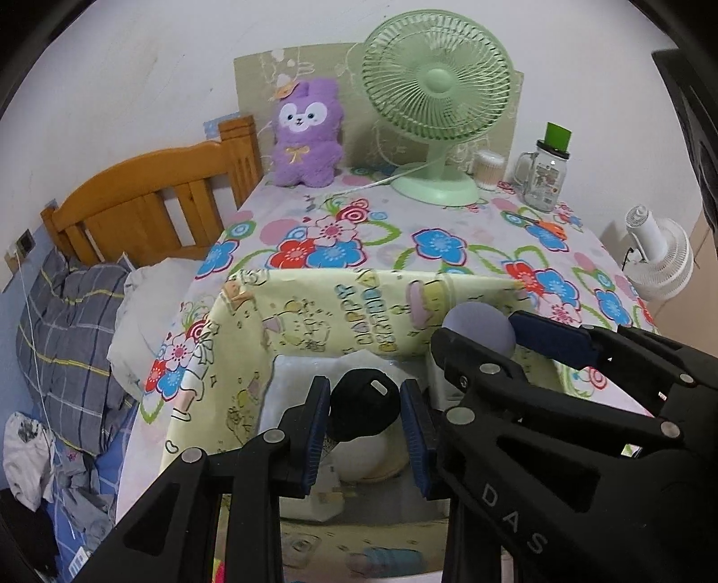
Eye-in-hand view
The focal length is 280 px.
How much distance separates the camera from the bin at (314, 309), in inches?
7.1 inches.
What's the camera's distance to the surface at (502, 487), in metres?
0.040 metres.
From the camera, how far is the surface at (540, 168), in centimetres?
39.3 centimetres.
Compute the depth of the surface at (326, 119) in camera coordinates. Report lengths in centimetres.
39.3 centimetres.
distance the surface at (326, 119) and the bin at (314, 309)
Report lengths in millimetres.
400 millimetres.
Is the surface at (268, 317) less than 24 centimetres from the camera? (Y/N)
Y.
